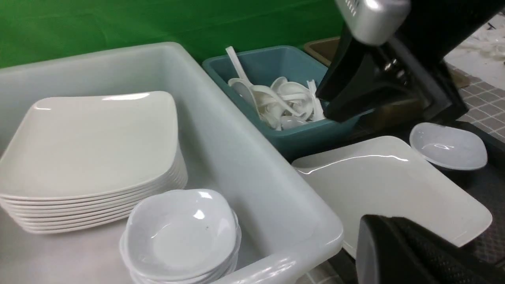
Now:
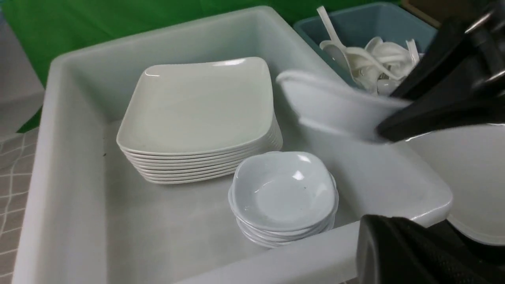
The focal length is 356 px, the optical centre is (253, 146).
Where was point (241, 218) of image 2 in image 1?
[134, 269]
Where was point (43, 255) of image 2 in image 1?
out of view
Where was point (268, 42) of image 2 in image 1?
[175, 77]
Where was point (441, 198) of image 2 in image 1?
[333, 230]
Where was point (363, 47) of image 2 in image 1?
[269, 85]
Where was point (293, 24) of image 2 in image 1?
[202, 61]
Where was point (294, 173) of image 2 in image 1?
[195, 212]
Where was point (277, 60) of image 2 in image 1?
[184, 95]
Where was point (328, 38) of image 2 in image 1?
[236, 75]
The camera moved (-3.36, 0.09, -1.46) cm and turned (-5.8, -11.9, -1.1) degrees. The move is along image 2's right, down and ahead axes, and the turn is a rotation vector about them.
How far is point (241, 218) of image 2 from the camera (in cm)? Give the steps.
Same point in image 1: (134, 269)
Lens distortion: small
With the camera's turn undone = (134, 269) rotated by (5.8, 11.9, 1.1) degrees = (212, 224)
Parallax in x = 212 - 241 = -29 px
Pixels from centre = 212 - 253 = -41 px
Depth = (focal length * move right - pixels from centre * move ahead) / parallax = (356 * (-3.36) - (-41) * (-1.46)) / (-29) = (-1196.16 - 59.86) / (-29) = -1256.02 / (-29) = 43.3 cm
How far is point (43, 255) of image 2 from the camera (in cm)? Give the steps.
Same point in image 1: out of view, so can't triangulate
Estimated depth: about 35.3 cm
